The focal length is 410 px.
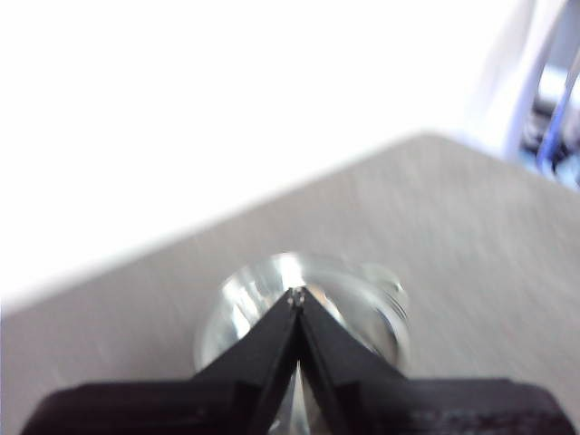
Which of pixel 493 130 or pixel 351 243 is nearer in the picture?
pixel 351 243

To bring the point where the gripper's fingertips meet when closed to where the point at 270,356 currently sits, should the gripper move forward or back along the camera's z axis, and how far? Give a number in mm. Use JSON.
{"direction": "back", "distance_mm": 46}

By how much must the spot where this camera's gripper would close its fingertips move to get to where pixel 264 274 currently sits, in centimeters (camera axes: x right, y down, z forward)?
(-4.2, 4.6, 39.9)

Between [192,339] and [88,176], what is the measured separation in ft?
1.062

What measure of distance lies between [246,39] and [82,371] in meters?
0.586

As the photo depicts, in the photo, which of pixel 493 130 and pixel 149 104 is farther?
pixel 493 130

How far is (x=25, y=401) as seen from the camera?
1.796ft

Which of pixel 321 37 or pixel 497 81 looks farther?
pixel 497 81

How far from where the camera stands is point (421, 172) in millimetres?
956

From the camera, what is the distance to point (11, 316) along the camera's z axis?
0.661 meters

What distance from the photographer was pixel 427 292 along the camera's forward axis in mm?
678

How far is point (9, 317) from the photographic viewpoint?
0.659 meters

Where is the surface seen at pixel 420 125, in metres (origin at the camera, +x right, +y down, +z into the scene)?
(0.344, -0.256, 1.142)

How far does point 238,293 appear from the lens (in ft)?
1.676

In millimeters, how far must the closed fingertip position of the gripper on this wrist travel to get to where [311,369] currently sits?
37

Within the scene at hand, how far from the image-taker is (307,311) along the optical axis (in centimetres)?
11.0

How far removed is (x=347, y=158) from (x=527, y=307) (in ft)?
1.716

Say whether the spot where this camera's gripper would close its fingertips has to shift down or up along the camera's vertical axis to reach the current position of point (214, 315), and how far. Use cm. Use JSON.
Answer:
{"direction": "down", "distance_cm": 8.8}

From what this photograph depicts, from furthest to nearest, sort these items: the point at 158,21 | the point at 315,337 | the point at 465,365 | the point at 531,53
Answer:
1. the point at 531,53
2. the point at 158,21
3. the point at 465,365
4. the point at 315,337

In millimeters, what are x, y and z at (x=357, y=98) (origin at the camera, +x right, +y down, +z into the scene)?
(144, -284, 979)

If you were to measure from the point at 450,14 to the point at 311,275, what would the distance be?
0.817m

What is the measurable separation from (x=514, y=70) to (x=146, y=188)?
1187 mm

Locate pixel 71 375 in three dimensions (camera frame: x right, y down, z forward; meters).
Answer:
(-0.315, 0.220, 0.577)

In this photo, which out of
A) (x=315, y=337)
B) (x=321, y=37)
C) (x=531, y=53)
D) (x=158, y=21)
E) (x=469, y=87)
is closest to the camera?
(x=315, y=337)

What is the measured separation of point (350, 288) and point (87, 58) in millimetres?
488

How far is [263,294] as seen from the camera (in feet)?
1.729

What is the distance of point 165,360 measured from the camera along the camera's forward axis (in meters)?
0.591
